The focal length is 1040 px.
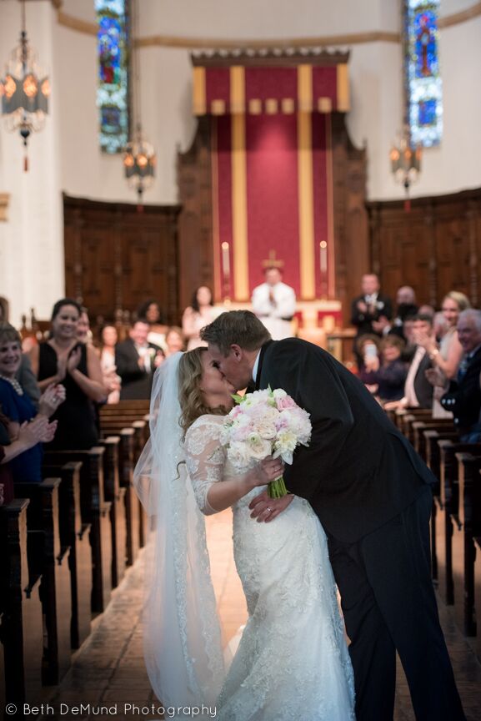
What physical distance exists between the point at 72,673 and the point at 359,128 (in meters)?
14.5

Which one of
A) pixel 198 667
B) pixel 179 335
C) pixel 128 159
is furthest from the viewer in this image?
pixel 128 159

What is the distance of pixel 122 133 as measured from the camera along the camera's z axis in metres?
18.1

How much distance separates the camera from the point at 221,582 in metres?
6.59

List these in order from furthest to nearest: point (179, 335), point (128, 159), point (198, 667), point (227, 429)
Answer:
point (128, 159), point (179, 335), point (198, 667), point (227, 429)

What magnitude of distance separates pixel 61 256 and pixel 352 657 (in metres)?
12.8

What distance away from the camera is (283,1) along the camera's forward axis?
59.9 ft

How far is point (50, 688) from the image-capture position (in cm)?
471

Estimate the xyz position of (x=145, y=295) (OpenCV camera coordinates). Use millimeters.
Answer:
(-1628, -1107, 17797)

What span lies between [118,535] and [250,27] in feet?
42.5

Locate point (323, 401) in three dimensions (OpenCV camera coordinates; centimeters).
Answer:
(29, 14, 361)

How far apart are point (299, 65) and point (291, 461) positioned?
1481 cm

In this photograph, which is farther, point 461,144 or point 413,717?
point 461,144

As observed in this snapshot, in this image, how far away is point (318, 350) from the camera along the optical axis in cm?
370

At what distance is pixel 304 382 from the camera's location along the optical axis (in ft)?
11.9

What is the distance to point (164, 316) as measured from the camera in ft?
58.1

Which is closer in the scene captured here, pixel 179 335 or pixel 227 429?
pixel 227 429

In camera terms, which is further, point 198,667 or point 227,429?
point 198,667

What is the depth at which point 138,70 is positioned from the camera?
712 inches

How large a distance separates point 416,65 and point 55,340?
12992 mm

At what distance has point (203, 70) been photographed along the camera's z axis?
17188mm

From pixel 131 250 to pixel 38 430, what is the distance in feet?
43.3

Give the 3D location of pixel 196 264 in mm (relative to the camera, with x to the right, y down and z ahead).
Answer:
(-762, -1645, 17906)
